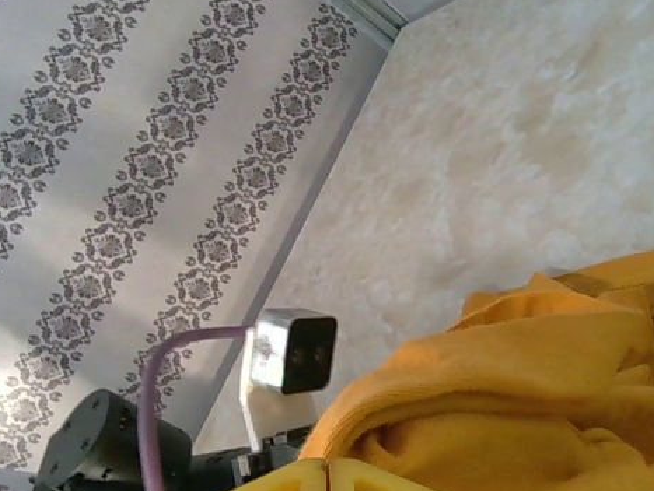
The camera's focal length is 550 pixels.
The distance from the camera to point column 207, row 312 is 78.5 cm.
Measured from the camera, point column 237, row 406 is 65.3 cm away.
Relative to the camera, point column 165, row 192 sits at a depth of 75.0 cm.
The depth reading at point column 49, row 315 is 69.6 cm.
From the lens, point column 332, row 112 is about 84.7 cm away.
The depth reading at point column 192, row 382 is 78.0 cm.
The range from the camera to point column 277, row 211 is 82.0 cm.
